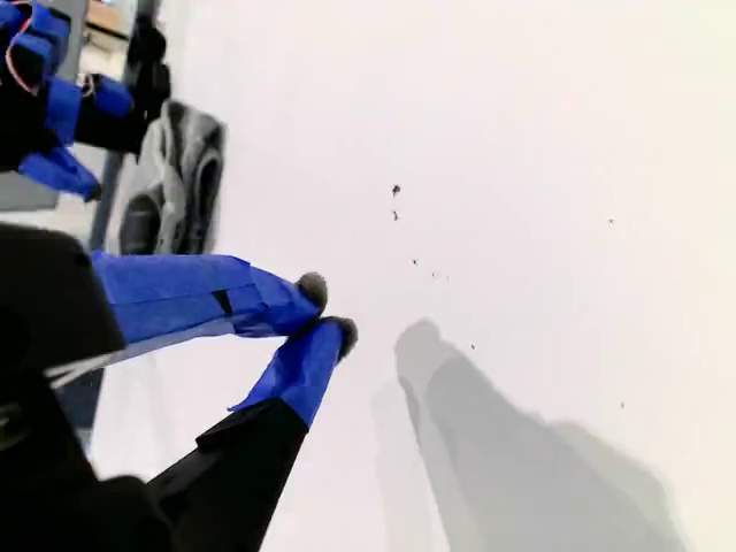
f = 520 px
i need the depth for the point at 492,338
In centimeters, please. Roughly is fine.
13
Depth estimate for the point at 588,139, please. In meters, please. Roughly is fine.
0.11
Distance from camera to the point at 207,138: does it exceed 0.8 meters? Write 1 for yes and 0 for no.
0
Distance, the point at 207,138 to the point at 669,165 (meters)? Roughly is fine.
0.31
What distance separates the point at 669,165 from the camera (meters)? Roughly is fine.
0.10
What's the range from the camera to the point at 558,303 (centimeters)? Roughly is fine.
11
